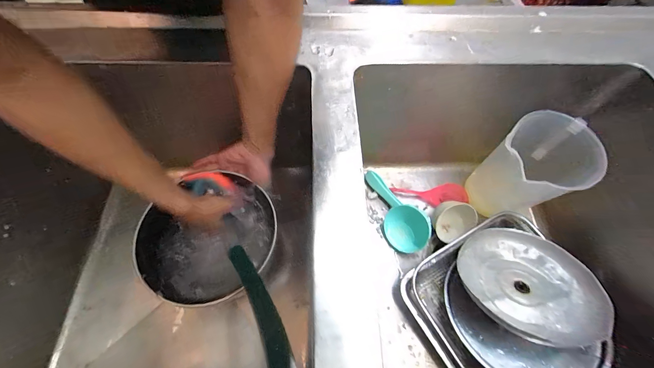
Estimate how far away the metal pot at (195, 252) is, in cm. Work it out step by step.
Endpoints: (134, 238), (276, 238)
Actual span ≈ 25.8 cm
Span in pixels = 276 − 134 = 142 px
Focal length ≈ 280 px
Depth = focal length × actual span ÷ span in pixels = 280 × 25.8 ÷ 142 = 50.9 cm
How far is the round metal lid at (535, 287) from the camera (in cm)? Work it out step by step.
Endpoints: (459, 248), (612, 334)
Actual span ≈ 31.3 cm
Span in pixels = √((612 − 459)² + (334 − 248)²) = 176 px
Depth = focal length × actual span ÷ span in pixels = 280 × 31.3 ÷ 176 = 49.8 cm
